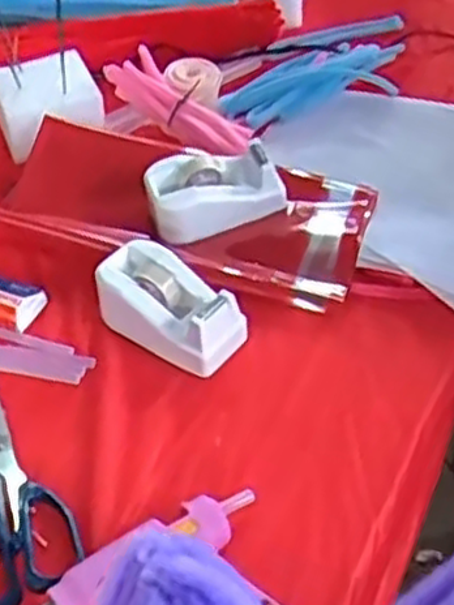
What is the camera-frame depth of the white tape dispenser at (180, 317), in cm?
59.6
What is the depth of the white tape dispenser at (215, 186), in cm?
66.2
